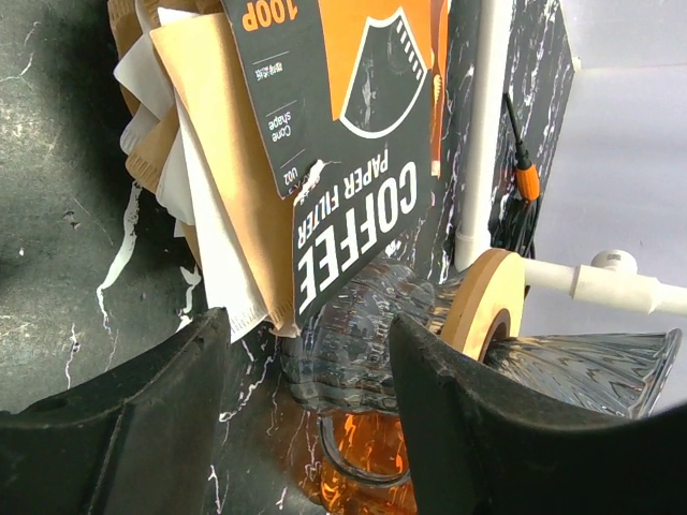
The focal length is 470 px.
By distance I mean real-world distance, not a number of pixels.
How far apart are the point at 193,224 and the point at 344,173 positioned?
0.07 m

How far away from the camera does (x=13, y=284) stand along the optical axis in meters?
0.14

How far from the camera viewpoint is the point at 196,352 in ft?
0.35

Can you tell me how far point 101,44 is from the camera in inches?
5.93

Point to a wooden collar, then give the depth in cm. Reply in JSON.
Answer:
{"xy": [485, 299], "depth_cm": 21.2}

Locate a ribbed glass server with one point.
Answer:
(367, 332)

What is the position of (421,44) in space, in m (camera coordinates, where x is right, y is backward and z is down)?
(0.036, -0.221, -0.100)

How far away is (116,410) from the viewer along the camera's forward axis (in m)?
0.07

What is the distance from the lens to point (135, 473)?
0.234 feet

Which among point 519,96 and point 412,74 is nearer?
point 412,74

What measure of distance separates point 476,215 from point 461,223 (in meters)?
0.02

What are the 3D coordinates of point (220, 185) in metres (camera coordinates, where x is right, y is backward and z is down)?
(-0.039, -0.147, -0.023)

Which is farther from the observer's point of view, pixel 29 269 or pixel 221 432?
pixel 221 432

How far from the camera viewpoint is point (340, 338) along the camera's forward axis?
0.24 m

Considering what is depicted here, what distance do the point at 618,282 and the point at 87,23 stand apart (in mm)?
481

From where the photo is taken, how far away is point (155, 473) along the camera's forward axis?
0.08 metres

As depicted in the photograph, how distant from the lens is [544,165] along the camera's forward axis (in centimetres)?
77.8

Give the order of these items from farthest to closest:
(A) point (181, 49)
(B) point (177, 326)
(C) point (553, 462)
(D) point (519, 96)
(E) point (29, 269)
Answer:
1. (D) point (519, 96)
2. (B) point (177, 326)
3. (E) point (29, 269)
4. (A) point (181, 49)
5. (C) point (553, 462)

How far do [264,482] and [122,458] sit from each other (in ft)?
0.81
